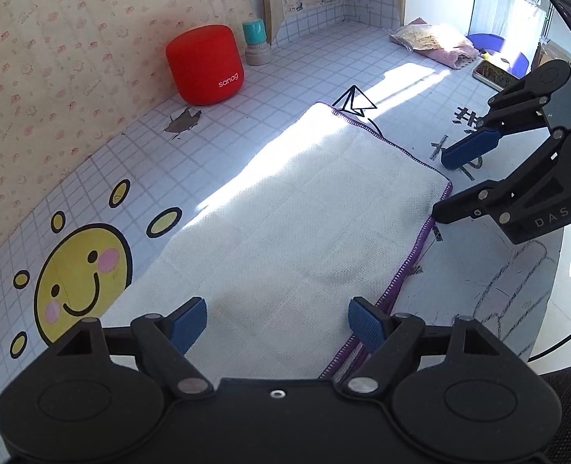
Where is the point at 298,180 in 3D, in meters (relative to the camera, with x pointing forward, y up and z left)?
(0.210, 0.038, -0.010)

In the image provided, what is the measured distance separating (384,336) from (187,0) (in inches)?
14.55

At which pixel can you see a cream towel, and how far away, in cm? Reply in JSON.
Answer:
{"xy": [298, 220], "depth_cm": 19.3}

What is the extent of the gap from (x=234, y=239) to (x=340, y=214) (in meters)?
0.07

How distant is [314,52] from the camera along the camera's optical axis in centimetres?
33.9

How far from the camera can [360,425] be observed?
47mm

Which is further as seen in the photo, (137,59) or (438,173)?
(137,59)

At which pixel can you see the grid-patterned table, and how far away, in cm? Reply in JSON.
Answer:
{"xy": [318, 60], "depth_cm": 32.6}

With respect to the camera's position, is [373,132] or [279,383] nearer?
[279,383]

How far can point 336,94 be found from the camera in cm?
28.0

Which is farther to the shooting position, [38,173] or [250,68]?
[250,68]

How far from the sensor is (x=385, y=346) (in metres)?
0.08

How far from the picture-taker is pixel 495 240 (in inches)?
6.87

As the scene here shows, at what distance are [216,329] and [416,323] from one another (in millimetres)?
112

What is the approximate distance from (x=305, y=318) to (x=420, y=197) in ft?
0.40

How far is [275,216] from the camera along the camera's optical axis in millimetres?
196

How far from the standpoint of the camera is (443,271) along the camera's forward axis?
0.554 ft

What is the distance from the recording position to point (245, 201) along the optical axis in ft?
0.67

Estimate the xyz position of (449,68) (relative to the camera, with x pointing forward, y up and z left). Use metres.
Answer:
(0.304, 0.225, -0.229)
